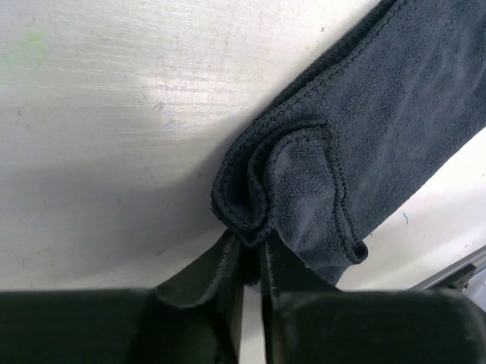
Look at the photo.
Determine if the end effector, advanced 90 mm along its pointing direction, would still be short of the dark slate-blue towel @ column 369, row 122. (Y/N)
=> N
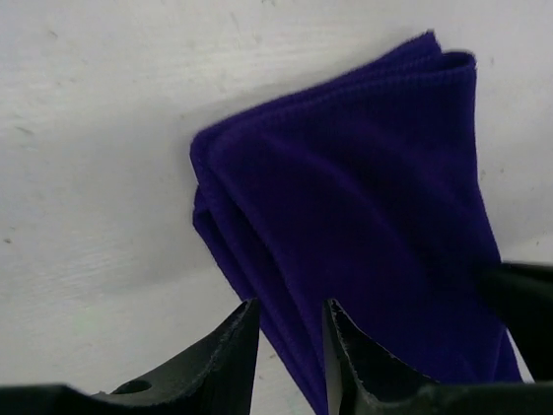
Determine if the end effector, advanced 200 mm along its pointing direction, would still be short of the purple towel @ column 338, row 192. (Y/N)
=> N
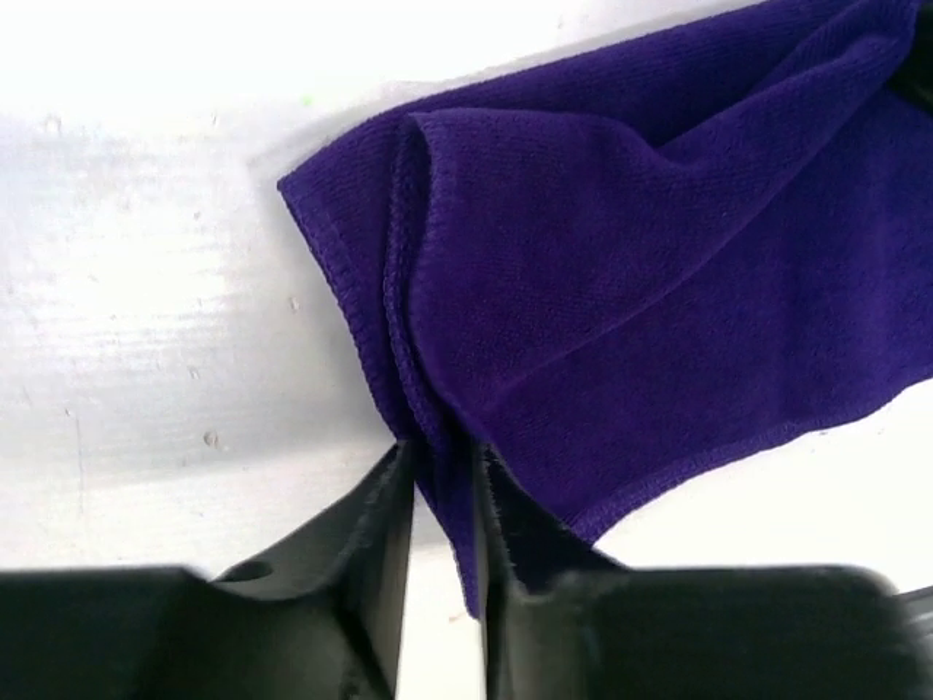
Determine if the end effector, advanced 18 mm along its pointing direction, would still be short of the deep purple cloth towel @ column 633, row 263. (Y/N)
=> Y
